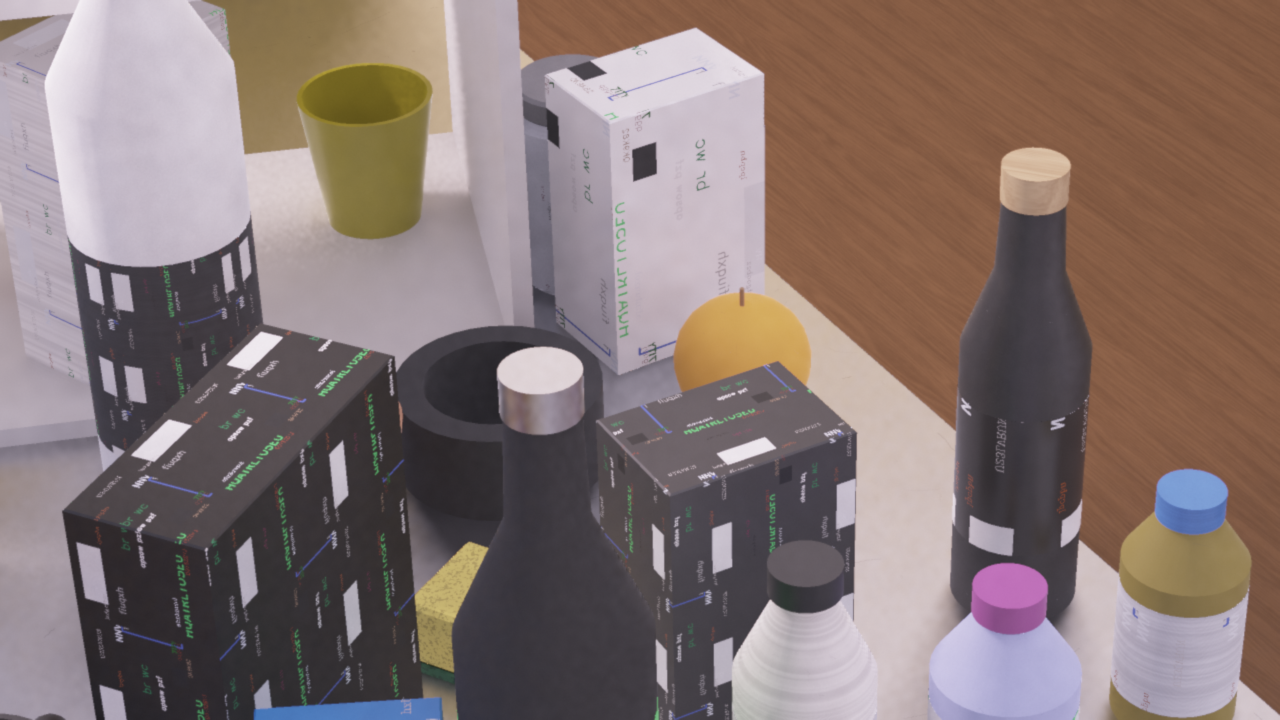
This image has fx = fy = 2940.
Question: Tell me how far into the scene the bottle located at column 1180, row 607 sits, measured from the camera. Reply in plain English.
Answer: From the lens, the bottle located at column 1180, row 607 is about 1.27 m away.

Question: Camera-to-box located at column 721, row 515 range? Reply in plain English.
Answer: Along the camera's viewing axis, the box located at column 721, row 515 is 1.23 m out.

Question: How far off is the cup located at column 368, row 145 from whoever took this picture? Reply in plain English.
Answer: Relative to the camera, the cup located at column 368, row 145 sits at a depth of 1.63 m.

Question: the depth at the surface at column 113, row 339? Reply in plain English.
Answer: The camera depth at the surface at column 113, row 339 is 1.41 m.

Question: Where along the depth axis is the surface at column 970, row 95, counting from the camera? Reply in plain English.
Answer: The surface at column 970, row 95 sits 3.12 m from the camera.

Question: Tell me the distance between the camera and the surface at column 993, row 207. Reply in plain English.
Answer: The camera depth at the surface at column 993, row 207 is 2.92 m.

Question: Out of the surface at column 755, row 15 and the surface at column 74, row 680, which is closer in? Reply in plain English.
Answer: Between the surface at column 755, row 15 and the surface at column 74, row 680, the one closer to the camera is the surface at column 74, row 680.

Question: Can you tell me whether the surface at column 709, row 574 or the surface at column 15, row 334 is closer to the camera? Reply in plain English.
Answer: Measured from the camera, the closer of the surface at column 709, row 574 and the surface at column 15, row 334 is the surface at column 709, row 574.

